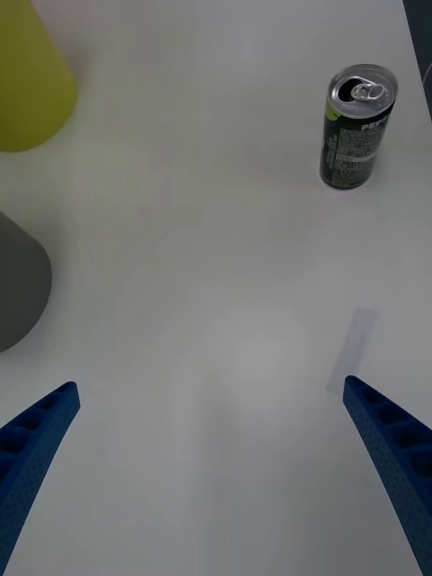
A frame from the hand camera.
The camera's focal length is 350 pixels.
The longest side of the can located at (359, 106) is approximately 0.108 m.
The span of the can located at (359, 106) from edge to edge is 0.051 m.
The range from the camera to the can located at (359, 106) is 0.272 m.
